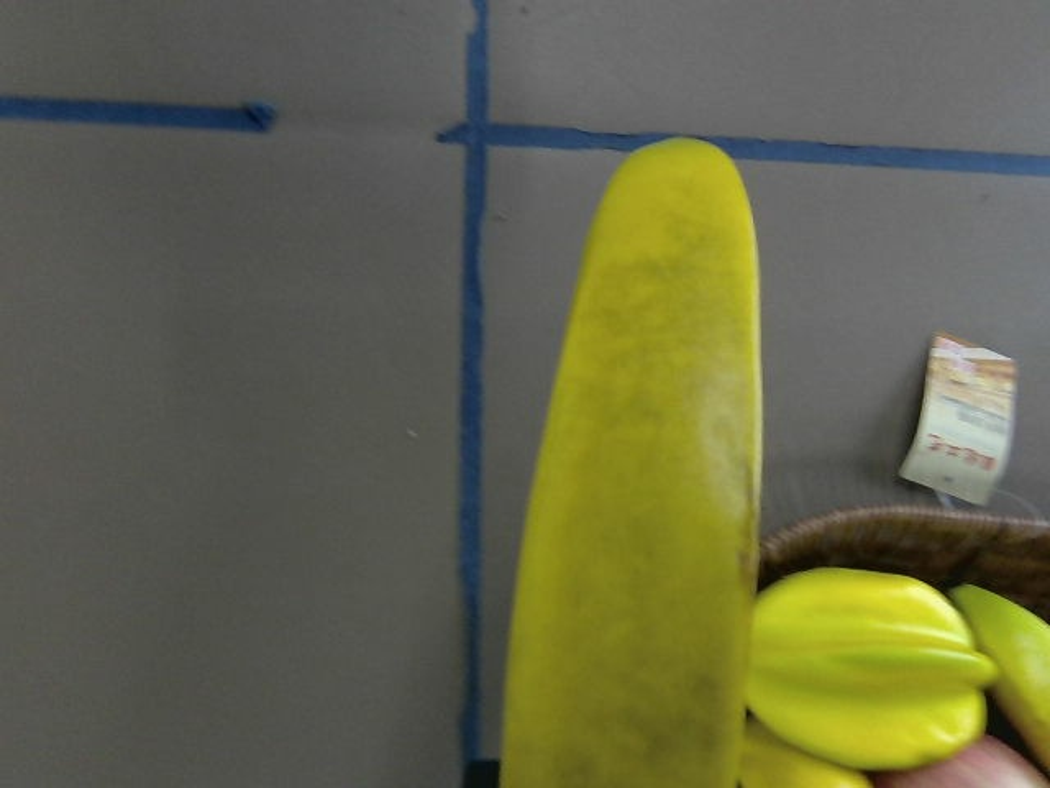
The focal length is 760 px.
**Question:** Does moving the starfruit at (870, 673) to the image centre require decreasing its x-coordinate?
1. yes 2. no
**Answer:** 1

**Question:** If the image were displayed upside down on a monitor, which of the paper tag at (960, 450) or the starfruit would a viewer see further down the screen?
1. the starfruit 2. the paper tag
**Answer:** 2

